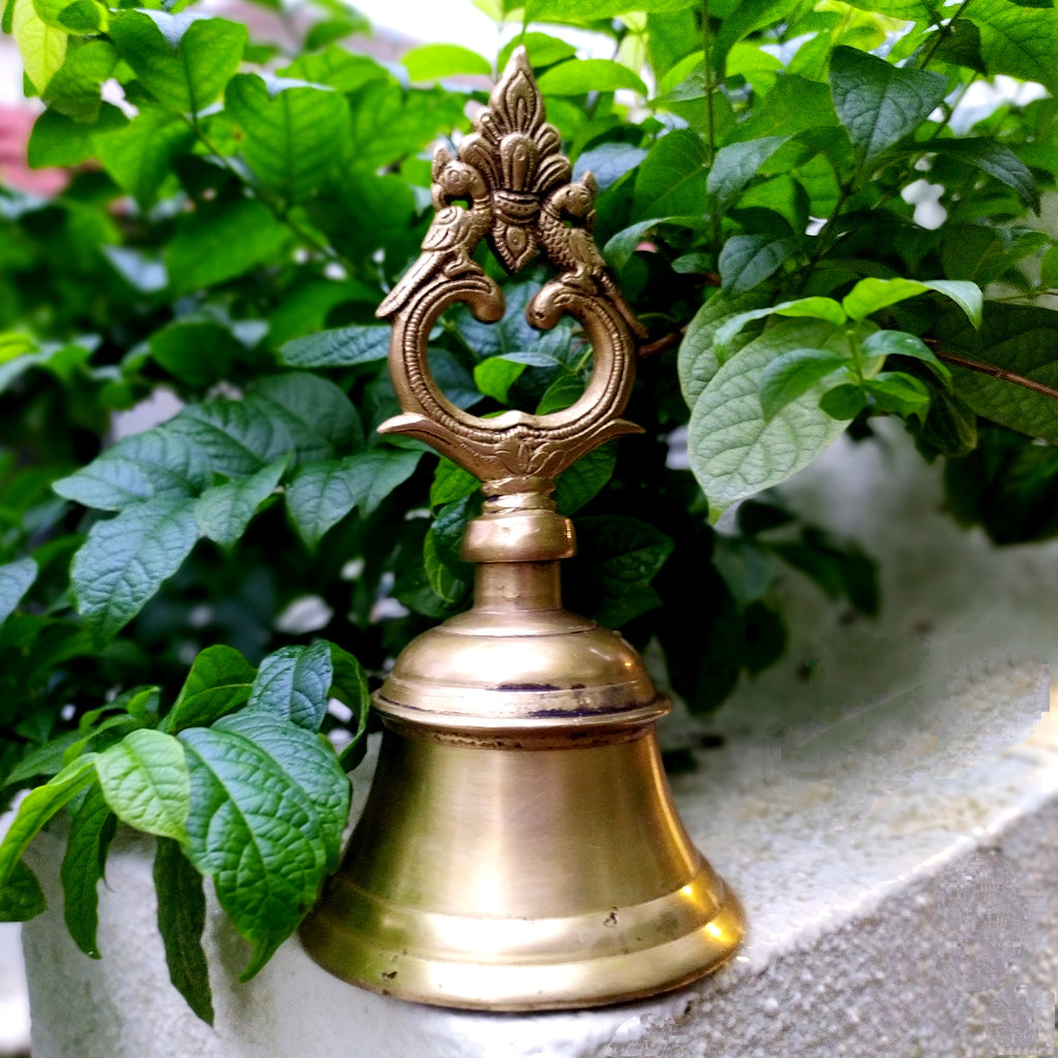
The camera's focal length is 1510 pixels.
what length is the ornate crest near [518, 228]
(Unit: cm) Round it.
11
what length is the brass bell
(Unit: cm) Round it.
23
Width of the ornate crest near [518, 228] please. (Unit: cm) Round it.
6
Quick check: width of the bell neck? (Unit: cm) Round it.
3
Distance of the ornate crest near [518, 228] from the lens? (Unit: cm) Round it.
39
